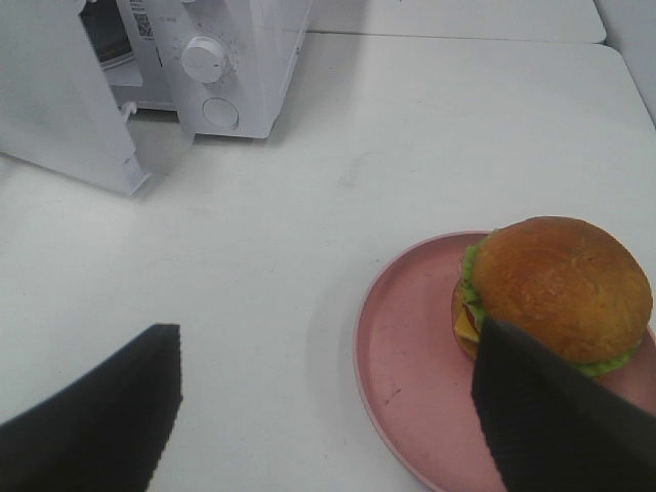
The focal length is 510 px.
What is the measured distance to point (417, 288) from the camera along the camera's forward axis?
1.380 feet

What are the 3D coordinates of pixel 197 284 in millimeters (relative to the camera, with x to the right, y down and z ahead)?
(-111, 50, 434)

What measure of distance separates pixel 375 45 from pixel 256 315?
0.424 m

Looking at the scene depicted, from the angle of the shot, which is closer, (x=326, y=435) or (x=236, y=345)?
(x=326, y=435)

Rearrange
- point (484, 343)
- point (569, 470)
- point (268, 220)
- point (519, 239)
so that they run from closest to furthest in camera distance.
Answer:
1. point (569, 470)
2. point (484, 343)
3. point (519, 239)
4. point (268, 220)

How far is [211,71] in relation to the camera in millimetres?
456

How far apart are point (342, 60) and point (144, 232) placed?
0.339 m

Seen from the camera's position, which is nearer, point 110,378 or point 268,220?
point 110,378

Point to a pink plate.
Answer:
[410,379]

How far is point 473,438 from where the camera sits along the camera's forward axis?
343 millimetres

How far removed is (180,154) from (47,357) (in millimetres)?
237

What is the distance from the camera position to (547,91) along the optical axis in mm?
602

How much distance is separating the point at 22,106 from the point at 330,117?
299 millimetres

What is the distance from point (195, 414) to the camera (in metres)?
0.362

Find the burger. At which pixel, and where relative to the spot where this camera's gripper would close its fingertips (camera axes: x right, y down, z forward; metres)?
[559, 287], offset (0.137, 0.005, 0.187)

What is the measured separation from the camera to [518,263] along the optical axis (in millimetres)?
324

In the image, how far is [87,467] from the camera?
7.6cm

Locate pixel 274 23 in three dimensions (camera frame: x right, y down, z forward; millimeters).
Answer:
(-53, -198, 501)

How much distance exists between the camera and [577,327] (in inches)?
11.92
